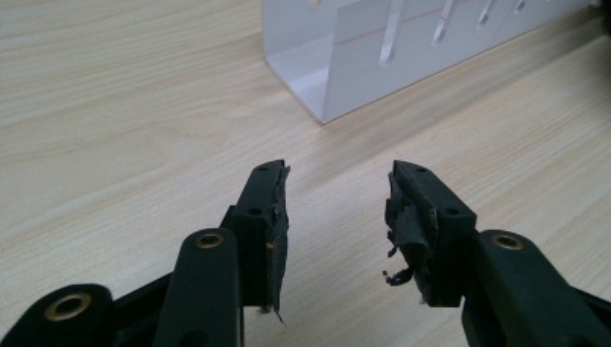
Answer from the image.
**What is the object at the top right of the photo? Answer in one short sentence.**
It is a white rack with slots cut into it.

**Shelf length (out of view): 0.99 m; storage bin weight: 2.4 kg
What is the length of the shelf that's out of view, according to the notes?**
0.99 m

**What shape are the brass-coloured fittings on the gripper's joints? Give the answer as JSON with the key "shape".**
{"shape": "round"}

**Camera distance of the white slotted rack seen at (415, 41) in m?**
About 0.179 metres.

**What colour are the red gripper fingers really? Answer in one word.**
Black

